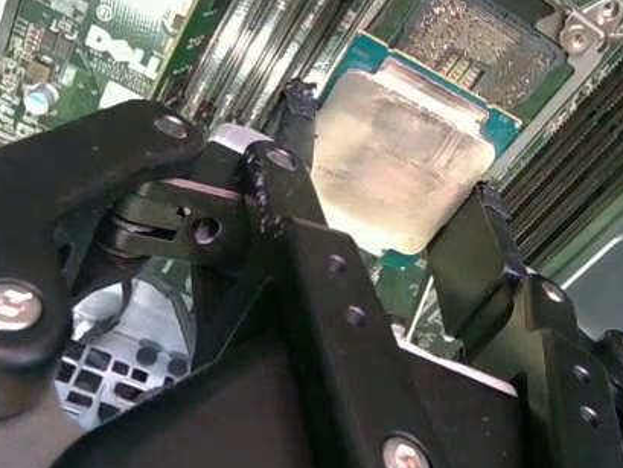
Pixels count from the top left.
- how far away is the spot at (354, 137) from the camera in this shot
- It's roughly 139 mm from the lens.
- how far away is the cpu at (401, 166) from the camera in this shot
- It's roughly 142 mm from the lens.
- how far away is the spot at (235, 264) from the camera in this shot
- It's roughly 110 mm from the lens.
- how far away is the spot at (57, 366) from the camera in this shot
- It's roughly 64 mm from the lens.
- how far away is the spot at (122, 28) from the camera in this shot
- It's roughly 199 mm from the lens.
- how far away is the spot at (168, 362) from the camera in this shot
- It's roughly 318 mm from the lens.
